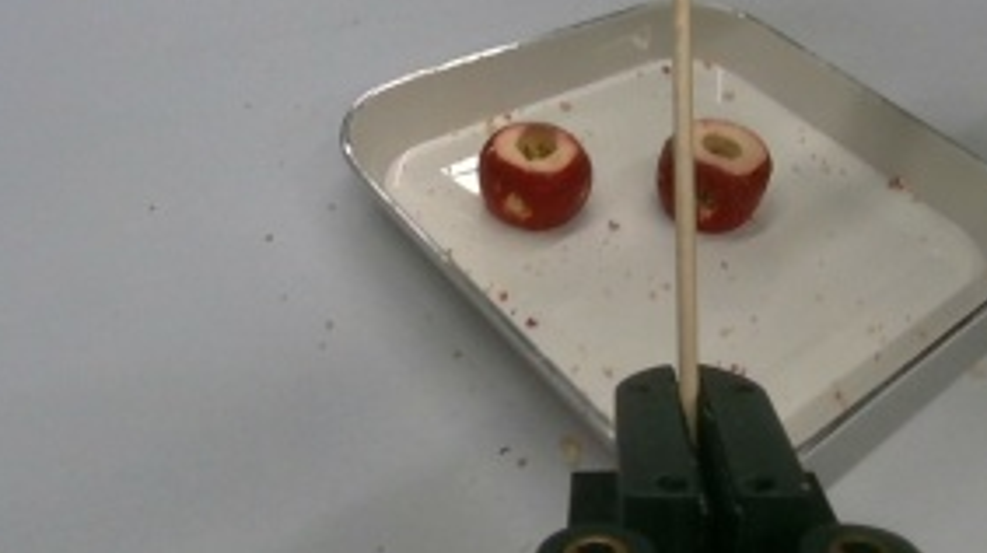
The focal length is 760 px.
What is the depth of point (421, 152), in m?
0.216
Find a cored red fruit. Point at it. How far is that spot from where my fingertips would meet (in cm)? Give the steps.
Where the fingertips would meet: pixel (675, 432), depth: about 11.2 cm
Cored red fruit: pixel (537, 159), depth: about 20.1 cm
Ahead = object depth - fingertip depth = 20.1 - 11.2 = 8.9 cm
Right of the fingertips: about -2.8 cm
Down from the fingertips: about -6.7 cm
Straight-line distance = sqrt(ahead^2 + right^2 + down^2) = sqrt(8.9^2 + (-2.8)^2 + (-6.7)^2) = 11.5 cm
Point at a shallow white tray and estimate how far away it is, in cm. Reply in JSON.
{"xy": [887, 250], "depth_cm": 21.3}
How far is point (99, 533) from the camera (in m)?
0.140
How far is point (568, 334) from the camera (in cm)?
17.9
